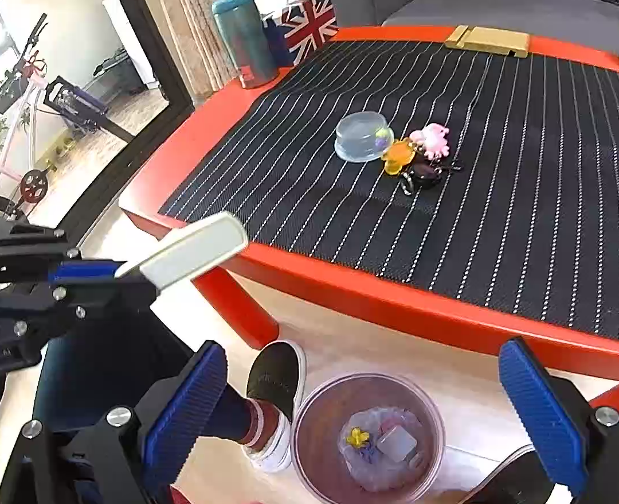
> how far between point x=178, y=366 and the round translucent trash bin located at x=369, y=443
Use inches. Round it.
A string stretched from point x=178, y=366 to the round translucent trash bin located at x=369, y=443 would measure 14 in.
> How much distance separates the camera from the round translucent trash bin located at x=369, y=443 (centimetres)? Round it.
In camera coordinates, the round translucent trash bin located at x=369, y=443 has a depth of 55 cm.
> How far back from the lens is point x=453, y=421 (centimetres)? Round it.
The distance from the camera to point x=453, y=421 is 56 cm.
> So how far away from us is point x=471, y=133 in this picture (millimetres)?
Point x=471, y=133 appears at a camera distance of 309 mm.
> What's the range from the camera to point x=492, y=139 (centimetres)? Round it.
From where the picture was taken, point x=492, y=139 is about 30 cm away.
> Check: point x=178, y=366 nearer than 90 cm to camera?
yes
